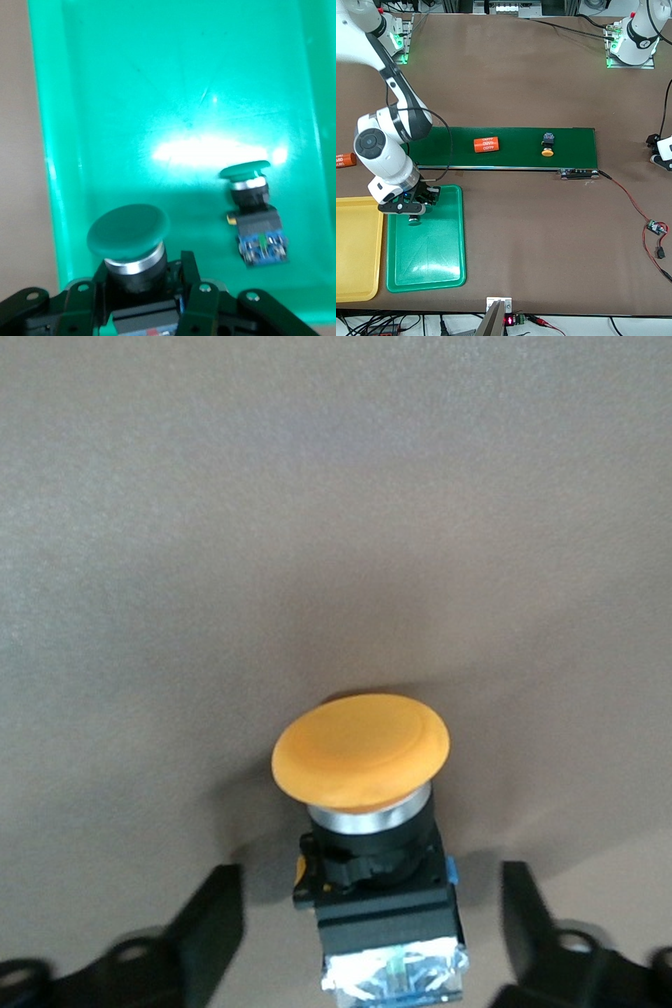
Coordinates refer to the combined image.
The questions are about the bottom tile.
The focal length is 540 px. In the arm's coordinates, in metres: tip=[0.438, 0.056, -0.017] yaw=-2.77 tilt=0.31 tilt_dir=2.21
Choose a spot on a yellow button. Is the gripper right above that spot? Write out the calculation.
Yellow button: at (360, 770)
Going straight down, the gripper lands at: (373, 882)
Gap right in the image ≈ -0.001 m
Gap up in the image ≈ 0.059 m
Image right, in the arm's axes = (cos(yaw), sin(yaw)) = (cos(-2.77), sin(-2.77)) = (-0.932, -0.363)
Image up, in the arm's axes = (-sin(yaw), cos(yaw)) = (0.363, -0.932)
Move = gap right × image right + gap up × image up = -0.001 × (-0.932, -0.363) + 0.059 × (0.363, -0.932) = (0.022, -0.055) m
New position = tip + move = (0.438, 0.056) + (0.022, -0.055) = (0.460, 0.001) m
Length of the move = √(0.022² + (-0.055)²) = 0.059 m
Lined up (within 0.02 m)? 0.059 ≥ 0.02, so no
